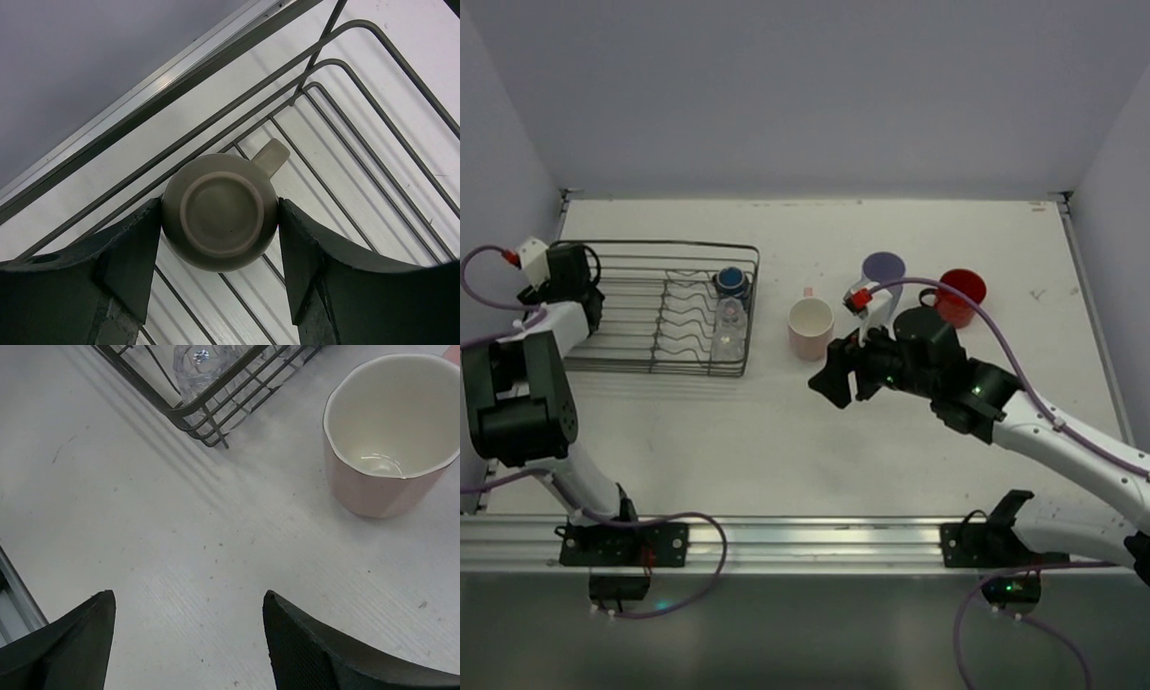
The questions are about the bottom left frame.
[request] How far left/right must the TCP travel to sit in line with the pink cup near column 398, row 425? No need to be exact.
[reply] Right 6in
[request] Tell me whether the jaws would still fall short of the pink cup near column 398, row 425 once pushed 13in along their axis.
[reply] No
